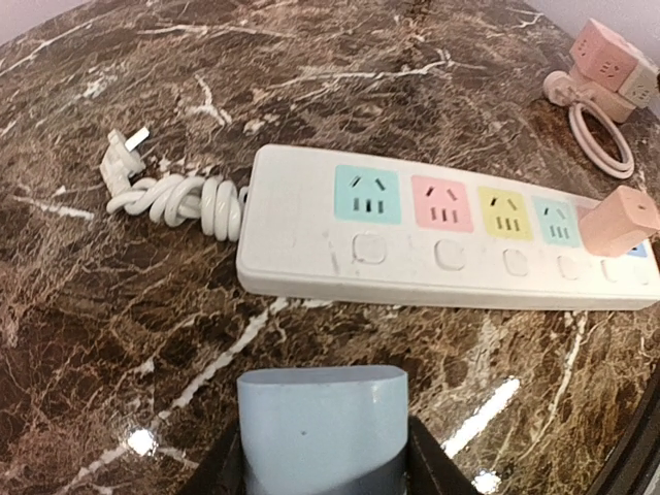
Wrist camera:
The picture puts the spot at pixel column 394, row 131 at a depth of twenty-five centimetres.
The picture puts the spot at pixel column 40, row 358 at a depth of fifteen centimetres.
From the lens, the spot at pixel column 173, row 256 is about eighteen centimetres away.
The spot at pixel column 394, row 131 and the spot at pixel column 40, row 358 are twenty-seven centimetres apart.
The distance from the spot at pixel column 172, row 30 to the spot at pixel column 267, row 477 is thirty-eight centimetres.
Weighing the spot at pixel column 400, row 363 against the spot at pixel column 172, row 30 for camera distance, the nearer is the spot at pixel column 400, row 363.
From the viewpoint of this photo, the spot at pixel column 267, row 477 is seven centimetres away.
